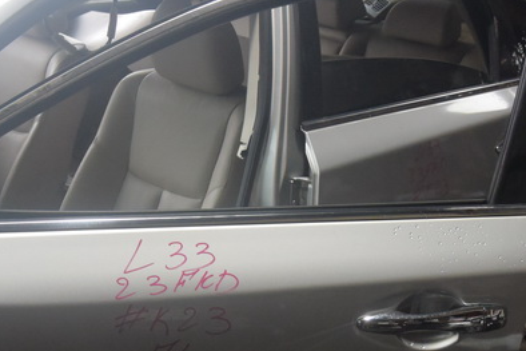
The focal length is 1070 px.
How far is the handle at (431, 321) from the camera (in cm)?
162.6
